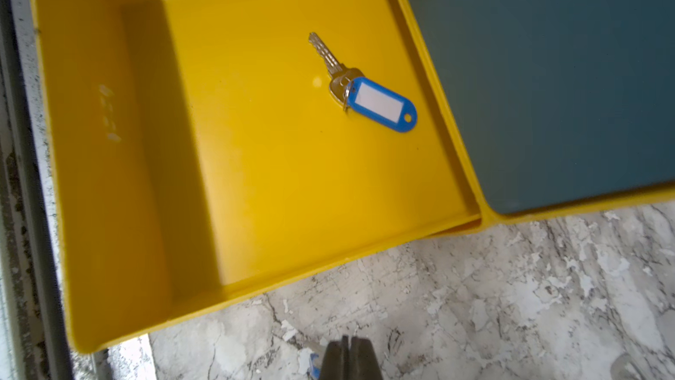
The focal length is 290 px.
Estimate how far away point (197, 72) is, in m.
0.177
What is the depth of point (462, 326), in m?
0.175
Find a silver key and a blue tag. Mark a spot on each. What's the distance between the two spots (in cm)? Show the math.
Silver key: at (343, 75), depth ≈ 18.7 cm
Blue tag: at (372, 100), depth ≈ 18.6 cm
Offset across the image ≈ 2.4 cm
Depth offset = 18.7 - 18.6 = 0.1 cm
Distance = sqrt(offset across the image^2 + depth offset^2) = sqrt(2.4^2 + 0.1^2) = 2.4 cm
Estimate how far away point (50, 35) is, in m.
0.106
